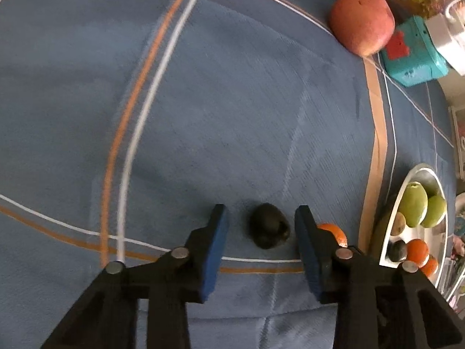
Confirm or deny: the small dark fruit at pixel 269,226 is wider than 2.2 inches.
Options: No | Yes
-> No
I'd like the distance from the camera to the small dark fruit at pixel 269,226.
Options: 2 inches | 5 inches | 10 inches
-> 5 inches
